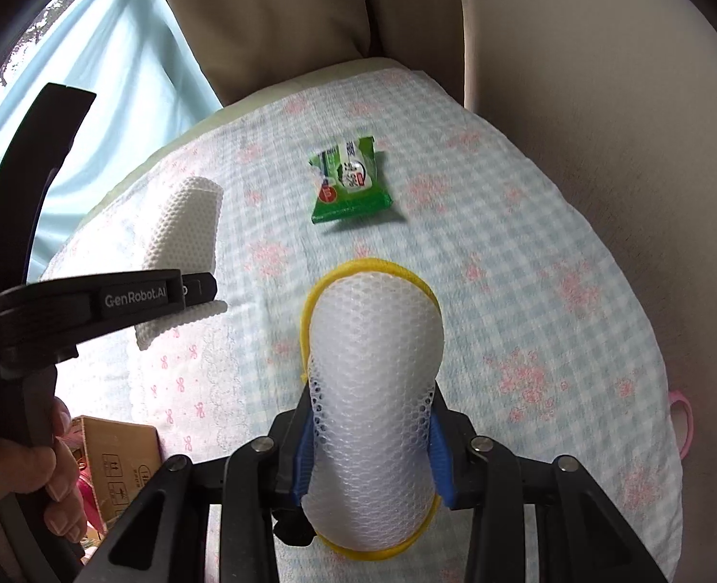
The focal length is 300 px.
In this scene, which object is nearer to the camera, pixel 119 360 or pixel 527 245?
pixel 527 245

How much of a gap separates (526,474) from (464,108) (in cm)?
42.3

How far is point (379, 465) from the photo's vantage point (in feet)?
0.27

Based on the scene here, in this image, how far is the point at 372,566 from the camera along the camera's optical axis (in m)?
0.15

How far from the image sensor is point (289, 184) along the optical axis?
0.34m

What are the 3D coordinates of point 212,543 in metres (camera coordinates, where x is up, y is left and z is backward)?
(-0.230, 0.141, -0.172)

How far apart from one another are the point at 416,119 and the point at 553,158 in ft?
0.91

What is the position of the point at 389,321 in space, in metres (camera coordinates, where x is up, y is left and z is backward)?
(-0.010, -0.010, -0.093)

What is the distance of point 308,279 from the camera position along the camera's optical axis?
271 millimetres

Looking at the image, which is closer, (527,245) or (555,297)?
(555,297)

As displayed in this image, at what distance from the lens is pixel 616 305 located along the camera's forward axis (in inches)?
7.24

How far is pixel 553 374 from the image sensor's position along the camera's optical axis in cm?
18.7

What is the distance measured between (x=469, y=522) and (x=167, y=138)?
1099mm

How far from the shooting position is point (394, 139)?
12.96 inches

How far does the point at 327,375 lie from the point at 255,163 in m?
0.37

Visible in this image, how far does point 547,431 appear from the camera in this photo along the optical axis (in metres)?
0.17

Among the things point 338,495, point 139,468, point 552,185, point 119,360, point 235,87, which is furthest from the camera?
point 235,87

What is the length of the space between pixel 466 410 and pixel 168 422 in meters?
0.29

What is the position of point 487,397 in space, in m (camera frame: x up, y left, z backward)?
(-0.078, -0.096, -0.195)

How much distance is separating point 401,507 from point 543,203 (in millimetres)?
286

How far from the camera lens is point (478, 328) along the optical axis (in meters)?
0.22

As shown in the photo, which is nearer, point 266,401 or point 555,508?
point 555,508

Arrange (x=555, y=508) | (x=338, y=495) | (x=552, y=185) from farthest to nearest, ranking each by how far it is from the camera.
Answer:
(x=552, y=185) > (x=338, y=495) > (x=555, y=508)
